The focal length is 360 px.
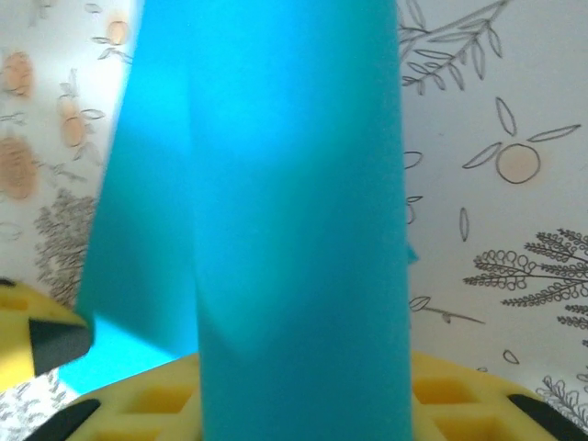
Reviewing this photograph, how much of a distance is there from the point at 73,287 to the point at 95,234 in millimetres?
29

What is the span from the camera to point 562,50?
7.8cm

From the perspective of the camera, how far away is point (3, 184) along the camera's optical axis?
0.530 feet

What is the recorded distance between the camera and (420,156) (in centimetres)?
9.2

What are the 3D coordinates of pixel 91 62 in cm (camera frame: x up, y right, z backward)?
(5.8, -7.6, -13.1)

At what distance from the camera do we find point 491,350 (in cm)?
9.2

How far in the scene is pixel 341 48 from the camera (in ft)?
0.152

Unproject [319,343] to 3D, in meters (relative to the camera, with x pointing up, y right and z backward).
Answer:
(-0.016, 0.003, -0.047)

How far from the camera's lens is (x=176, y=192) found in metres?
0.123

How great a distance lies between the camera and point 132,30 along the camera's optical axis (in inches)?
4.78

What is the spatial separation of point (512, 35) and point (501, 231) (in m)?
0.045

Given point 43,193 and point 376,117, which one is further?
point 43,193

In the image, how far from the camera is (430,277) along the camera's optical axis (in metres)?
0.096

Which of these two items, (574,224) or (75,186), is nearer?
(574,224)

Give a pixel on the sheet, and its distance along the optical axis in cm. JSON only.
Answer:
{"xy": [294, 211], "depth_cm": 4.6}

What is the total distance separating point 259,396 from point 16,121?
0.554 feet

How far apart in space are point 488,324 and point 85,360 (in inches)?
6.26

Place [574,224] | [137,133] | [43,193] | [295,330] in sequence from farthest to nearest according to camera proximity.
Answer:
[43,193]
[137,133]
[574,224]
[295,330]
